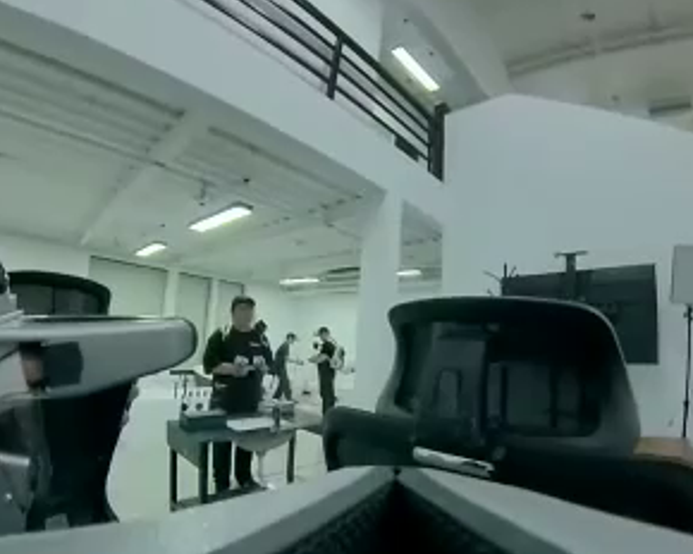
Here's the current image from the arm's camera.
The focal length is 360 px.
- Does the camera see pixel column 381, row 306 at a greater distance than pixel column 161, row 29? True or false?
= true
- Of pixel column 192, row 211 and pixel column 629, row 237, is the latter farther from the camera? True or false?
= false
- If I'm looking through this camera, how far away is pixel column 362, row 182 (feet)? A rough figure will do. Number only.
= 9
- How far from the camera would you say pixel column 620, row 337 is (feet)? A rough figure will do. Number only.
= 6
